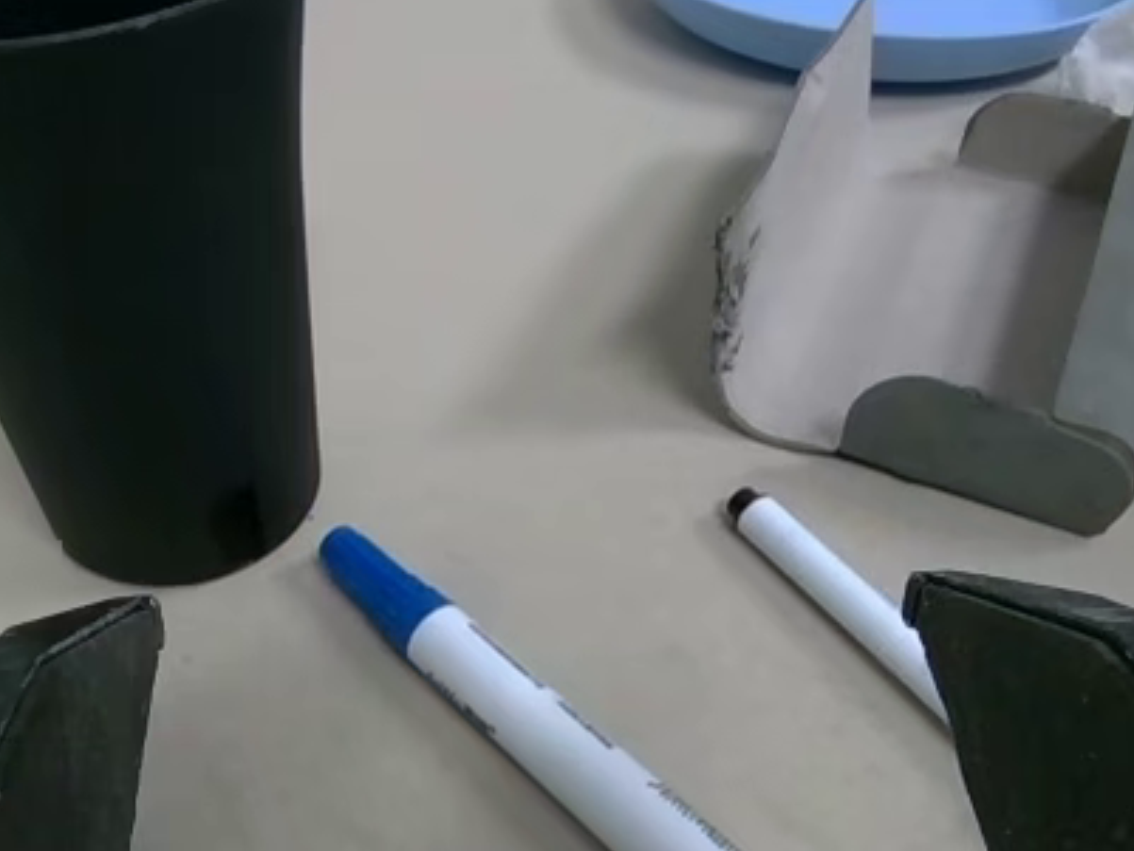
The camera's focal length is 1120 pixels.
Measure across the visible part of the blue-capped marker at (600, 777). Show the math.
Actual size ≈ 1.3 cm
Endpoints: (568, 813), (624, 752)
Apparent size = √((624 − 568)² + (813 − 752)²) = 83 px
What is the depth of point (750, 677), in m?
0.21
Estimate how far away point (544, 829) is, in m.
0.18
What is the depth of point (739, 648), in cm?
21.0
